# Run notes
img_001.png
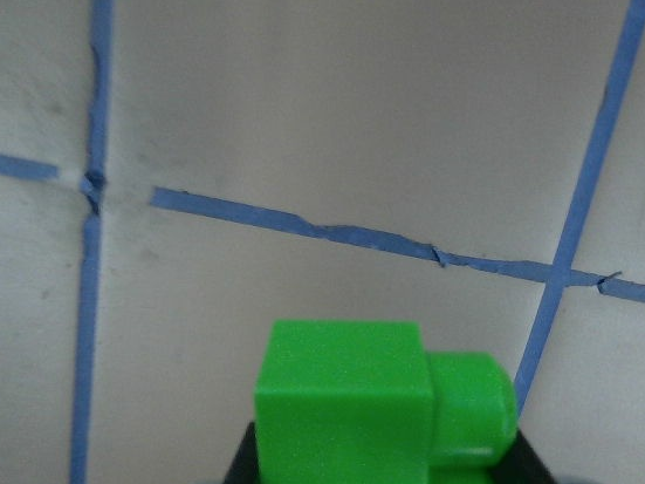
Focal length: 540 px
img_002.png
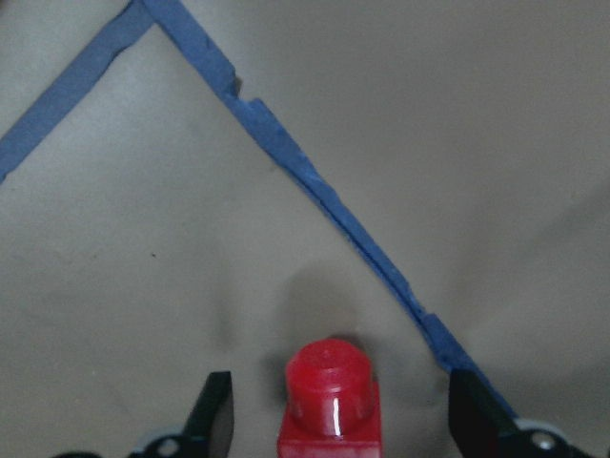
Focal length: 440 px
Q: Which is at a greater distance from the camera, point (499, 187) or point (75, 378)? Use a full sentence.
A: For point (499, 187) versus point (75, 378), the deeper object is point (75, 378).
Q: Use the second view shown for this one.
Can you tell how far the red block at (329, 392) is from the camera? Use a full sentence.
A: The depth of the red block at (329, 392) is 12.9 centimetres.
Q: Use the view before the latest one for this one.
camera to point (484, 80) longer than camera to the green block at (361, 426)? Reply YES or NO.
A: YES
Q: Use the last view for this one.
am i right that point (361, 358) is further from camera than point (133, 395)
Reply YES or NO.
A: NO
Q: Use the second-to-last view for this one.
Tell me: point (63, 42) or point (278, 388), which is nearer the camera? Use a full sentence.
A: Looking at point (63, 42) and point (278, 388), the camera sits closer to point (278, 388).
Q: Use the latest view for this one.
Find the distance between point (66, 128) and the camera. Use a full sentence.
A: The range from the camera to point (66, 128) is 14.7 centimetres.
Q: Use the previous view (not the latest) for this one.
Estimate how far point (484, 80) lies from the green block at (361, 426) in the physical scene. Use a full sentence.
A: distance from the green block at (361, 426) to point (484, 80) is roughly 19.0 centimetres
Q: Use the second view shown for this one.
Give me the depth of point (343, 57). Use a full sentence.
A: Point (343, 57) has a depth from the camera of 13.1 centimetres.
